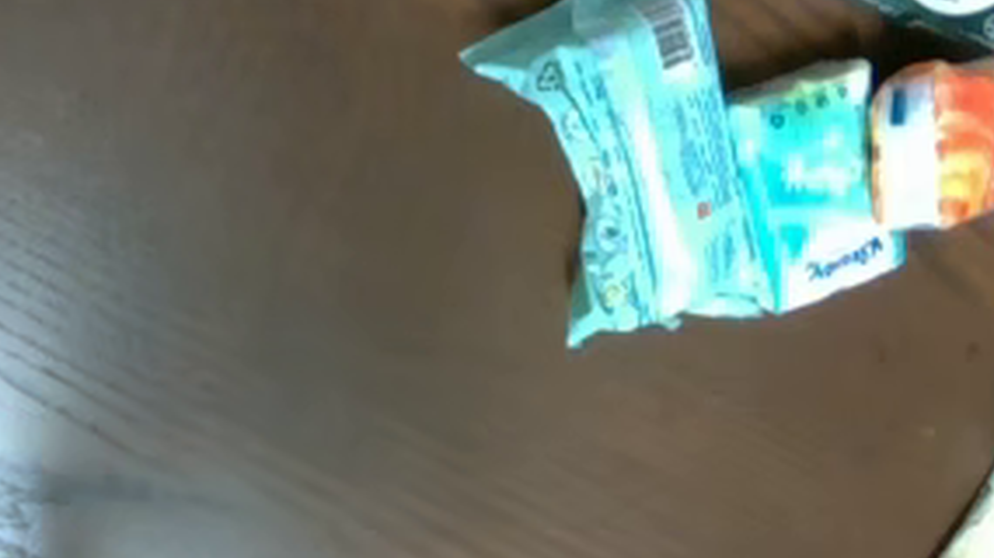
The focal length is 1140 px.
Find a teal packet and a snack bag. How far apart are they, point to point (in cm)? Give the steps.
Teal packet: pixel (612, 57), depth: about 34.5 cm
Snack bag: pixel (953, 109), depth: about 35.6 cm
Difference in the image plane: about 11.1 cm
Depth difference = 35.6 - 34.5 = 1.1 cm
Straight-line distance = sqrt(difference in the image plane^2 + depth difference^2) = sqrt(11.1^2 + 1.1^2) = 11.2 cm
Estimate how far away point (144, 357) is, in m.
0.373
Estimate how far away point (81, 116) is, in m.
0.354
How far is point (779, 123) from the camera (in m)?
0.366
